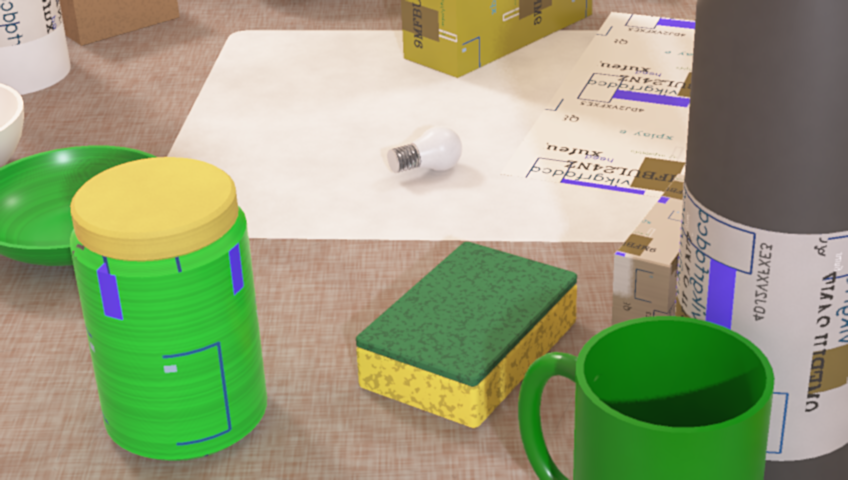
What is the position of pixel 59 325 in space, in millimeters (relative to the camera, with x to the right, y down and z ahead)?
(-207, 49, 796)

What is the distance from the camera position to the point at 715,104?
55.0 cm

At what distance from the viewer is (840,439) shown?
61.7cm

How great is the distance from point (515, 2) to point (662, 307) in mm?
438

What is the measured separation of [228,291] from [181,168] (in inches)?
2.63

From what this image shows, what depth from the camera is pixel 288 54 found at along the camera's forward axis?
43.94 inches

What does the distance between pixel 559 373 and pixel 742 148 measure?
0.394 ft

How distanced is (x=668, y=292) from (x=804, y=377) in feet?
0.398

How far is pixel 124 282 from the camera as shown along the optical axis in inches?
24.82

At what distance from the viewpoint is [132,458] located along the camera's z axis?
0.693 metres

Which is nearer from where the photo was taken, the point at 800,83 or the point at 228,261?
the point at 800,83

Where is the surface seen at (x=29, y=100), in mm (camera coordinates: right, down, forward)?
(-298, -105, 1059)

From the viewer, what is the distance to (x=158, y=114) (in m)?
1.030

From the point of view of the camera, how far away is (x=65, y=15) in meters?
1.149

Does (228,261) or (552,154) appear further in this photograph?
(552,154)

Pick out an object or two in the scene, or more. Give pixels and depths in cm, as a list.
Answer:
- mug [660,391]: 59.7 cm
- bulb [428,151]: 92.0 cm

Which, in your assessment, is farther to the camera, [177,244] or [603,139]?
[603,139]

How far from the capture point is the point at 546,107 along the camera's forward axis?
101.6 cm
